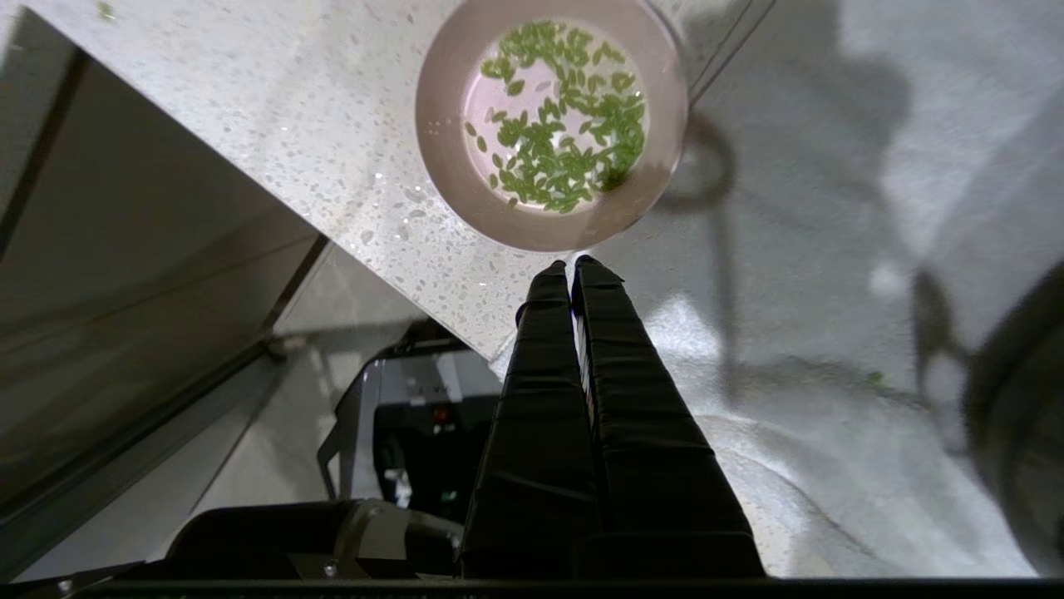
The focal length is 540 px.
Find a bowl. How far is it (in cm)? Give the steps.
Position in the image: (534, 230)
Edge pixels: (416, 126), (685, 126)
Apparent span = 685 - 416 = 269 px
True span ≈ 13.3 cm
Depth = focal length × true span / apparent span = 540 × 13.3 / 269 = 26.7 cm
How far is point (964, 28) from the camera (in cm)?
24.0
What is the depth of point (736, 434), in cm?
30.8
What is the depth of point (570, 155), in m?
0.28
